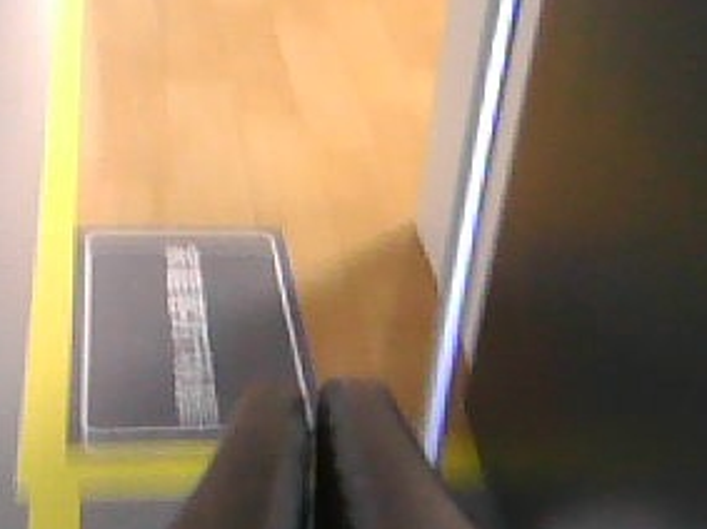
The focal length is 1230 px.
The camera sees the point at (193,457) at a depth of 1.3 metres.
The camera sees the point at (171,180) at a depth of 1.6 metres.
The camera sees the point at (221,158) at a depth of 1.7 metres.
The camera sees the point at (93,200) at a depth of 1.6 metres.
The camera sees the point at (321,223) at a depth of 1.6 metres.
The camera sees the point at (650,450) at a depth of 0.9 metres.
